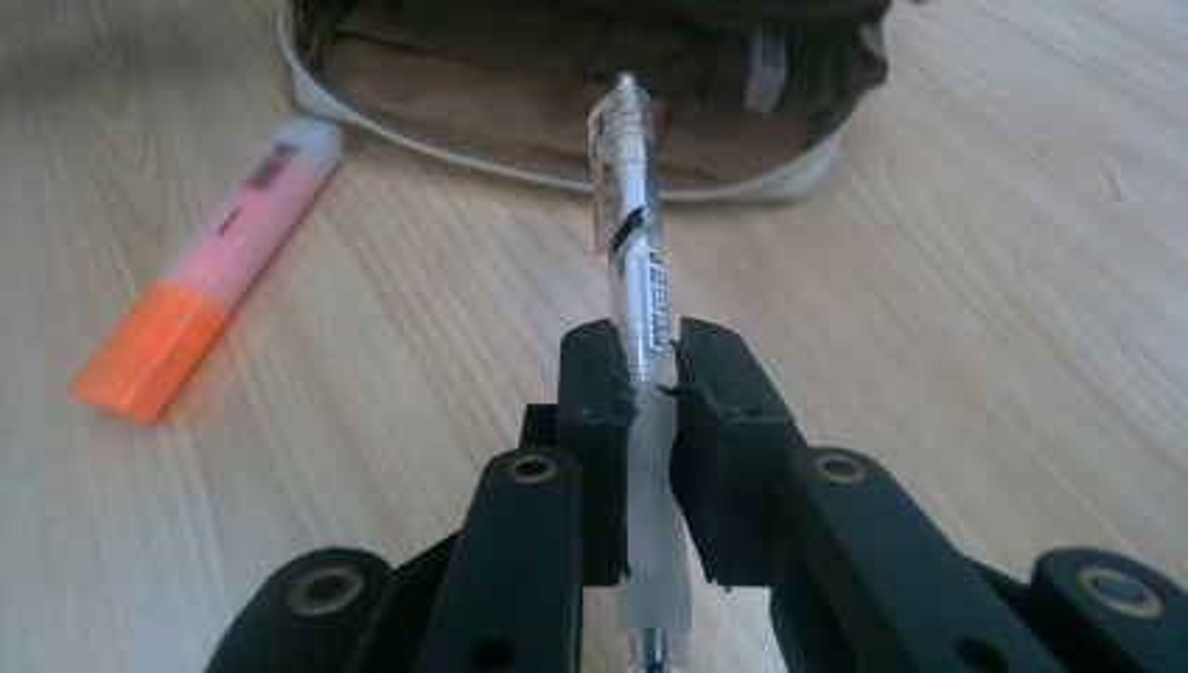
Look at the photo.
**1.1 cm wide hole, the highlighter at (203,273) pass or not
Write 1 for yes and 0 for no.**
0

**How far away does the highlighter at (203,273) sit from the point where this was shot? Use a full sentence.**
The depth of the highlighter at (203,273) is 18.8 cm.

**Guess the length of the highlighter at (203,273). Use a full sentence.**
The estimate for the length of the highlighter at (203,273) is 11.9 cm.

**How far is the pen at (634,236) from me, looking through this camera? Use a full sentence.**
Along the camera's viewing axis, the pen at (634,236) is 11.1 cm out.

